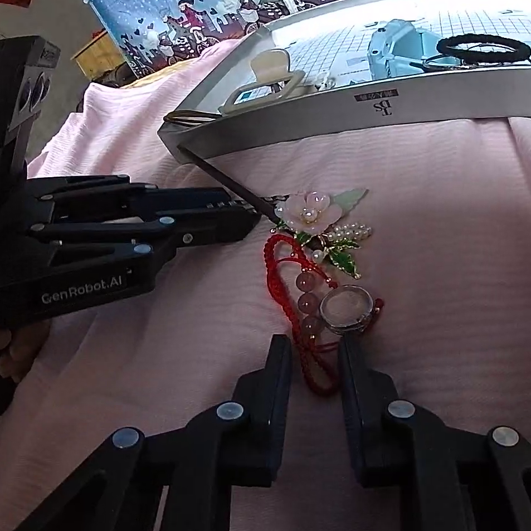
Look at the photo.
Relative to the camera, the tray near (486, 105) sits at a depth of 149mm.
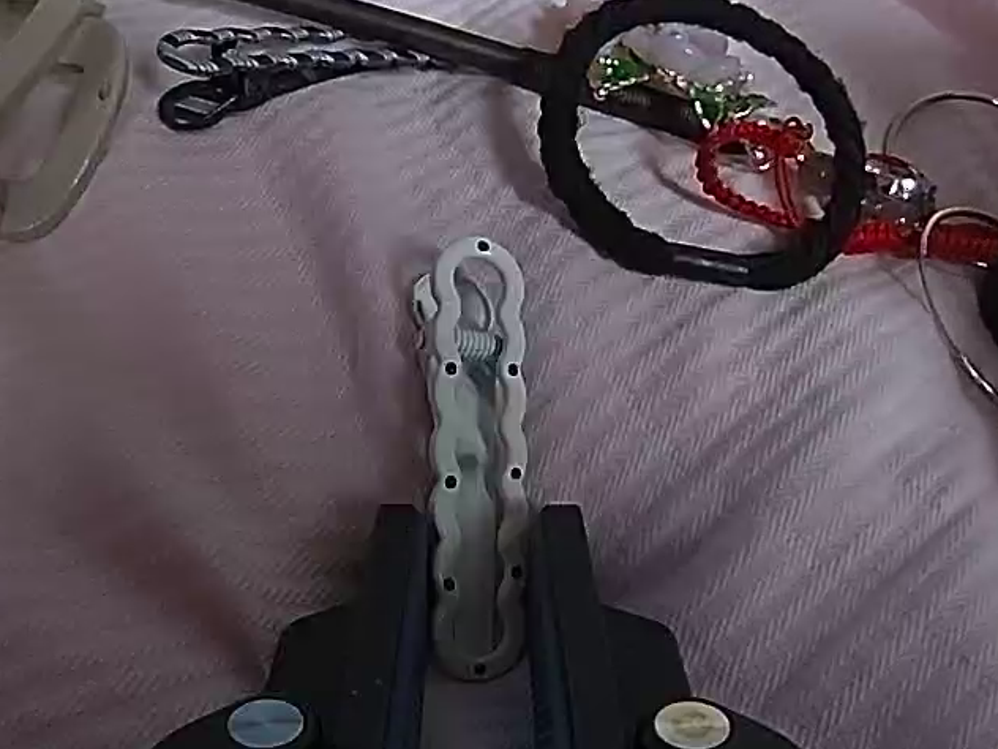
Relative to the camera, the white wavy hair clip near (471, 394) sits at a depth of 121mm.
